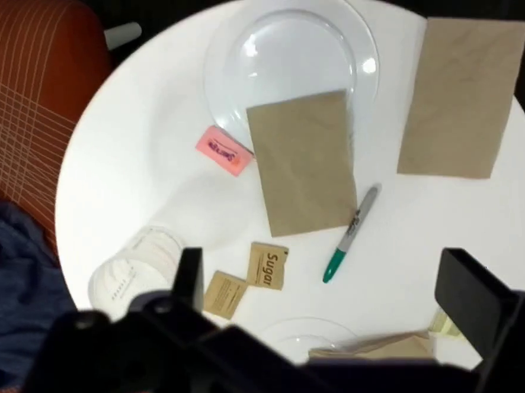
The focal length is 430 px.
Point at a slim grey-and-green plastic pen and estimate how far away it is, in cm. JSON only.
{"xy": [352, 232], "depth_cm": 52.1}
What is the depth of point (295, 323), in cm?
58.1
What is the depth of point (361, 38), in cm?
44.6
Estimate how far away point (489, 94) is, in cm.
46.2
